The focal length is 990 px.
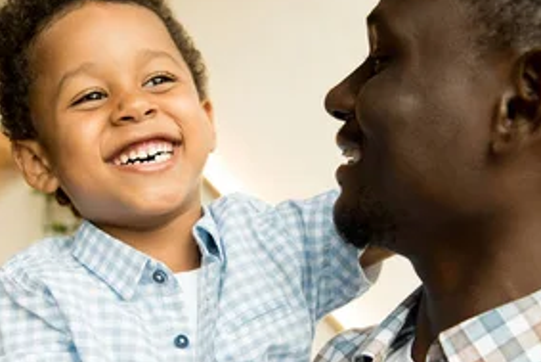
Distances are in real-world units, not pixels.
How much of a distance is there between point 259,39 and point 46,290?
172 cm

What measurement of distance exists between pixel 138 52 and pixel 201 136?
149mm

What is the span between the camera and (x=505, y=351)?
0.91 meters

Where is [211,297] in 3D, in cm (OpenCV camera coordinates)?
(-8, 16, 133)

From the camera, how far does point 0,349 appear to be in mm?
1263

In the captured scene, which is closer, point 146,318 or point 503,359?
point 503,359

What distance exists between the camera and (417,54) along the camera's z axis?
942 mm

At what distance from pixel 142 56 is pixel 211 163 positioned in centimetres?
150

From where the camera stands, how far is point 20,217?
11.1 feet

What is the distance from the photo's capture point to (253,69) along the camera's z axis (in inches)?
114

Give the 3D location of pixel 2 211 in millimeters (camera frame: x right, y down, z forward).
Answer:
(-940, 107, 3440)

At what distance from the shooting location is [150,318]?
1.29 meters

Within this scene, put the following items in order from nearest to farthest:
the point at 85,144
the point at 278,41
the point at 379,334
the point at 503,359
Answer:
1. the point at 503,359
2. the point at 379,334
3. the point at 85,144
4. the point at 278,41

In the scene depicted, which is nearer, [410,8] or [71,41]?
[410,8]

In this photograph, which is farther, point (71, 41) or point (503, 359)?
point (71, 41)

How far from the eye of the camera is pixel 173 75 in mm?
1434

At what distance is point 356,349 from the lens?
118 cm

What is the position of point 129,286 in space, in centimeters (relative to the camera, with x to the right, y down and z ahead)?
(-19, 14, 131)

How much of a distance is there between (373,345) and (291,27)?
6.02 feet

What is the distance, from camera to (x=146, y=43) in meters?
1.42

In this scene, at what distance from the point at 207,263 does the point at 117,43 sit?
33cm

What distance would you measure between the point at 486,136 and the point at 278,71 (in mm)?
1950

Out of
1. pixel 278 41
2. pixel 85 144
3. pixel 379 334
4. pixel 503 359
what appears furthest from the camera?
pixel 278 41
